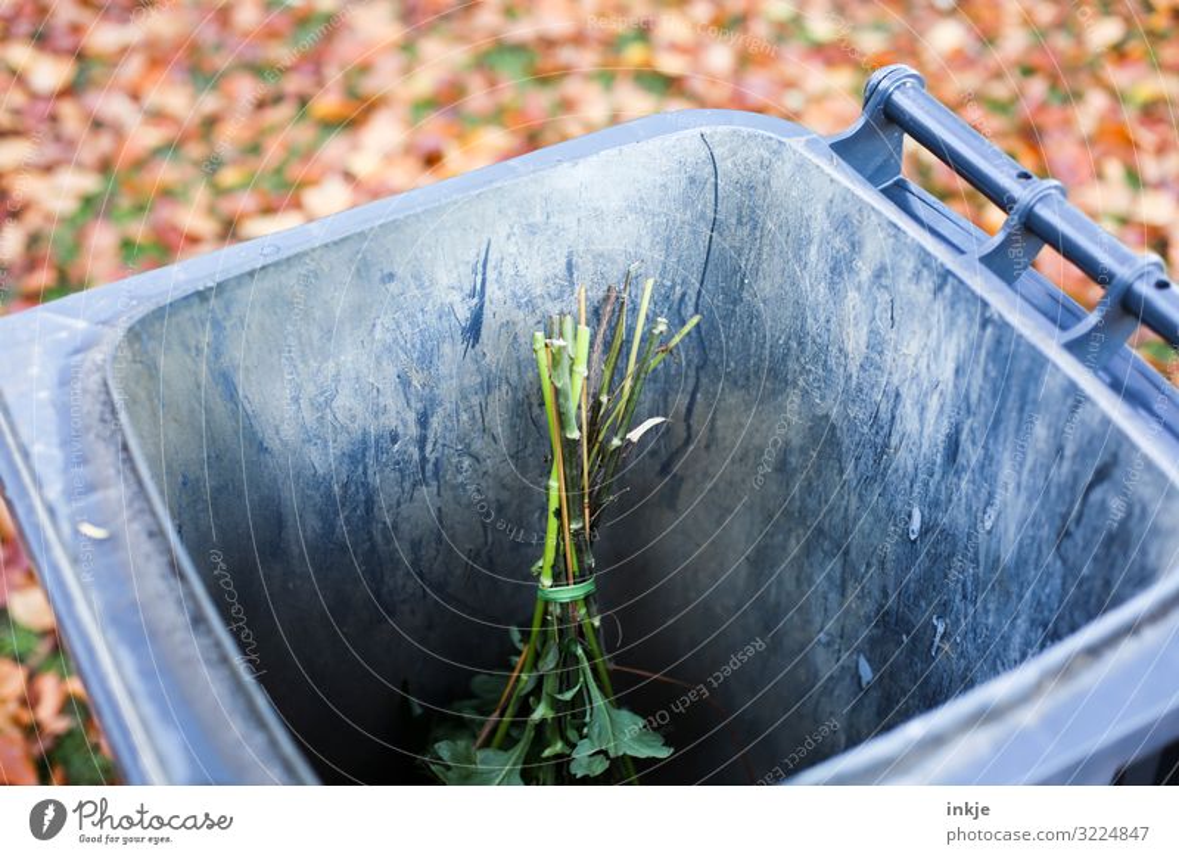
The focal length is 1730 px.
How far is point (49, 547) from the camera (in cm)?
80.3
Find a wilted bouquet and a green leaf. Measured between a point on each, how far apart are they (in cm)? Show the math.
Wilted bouquet: pixel (566, 621), depth ≈ 101.2 cm
Green leaf: pixel (616, 726), depth ≈ 99.7 cm
Gap in the image plane ≈ 6.6 cm
Depth gap = 101.2 − 99.7 = 1.5 cm
Total distance = √(gap in the image plane² + depth gap²) = √(6.6² + 1.5²) = 6.8 cm
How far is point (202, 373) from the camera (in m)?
0.920
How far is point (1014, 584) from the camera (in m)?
0.904
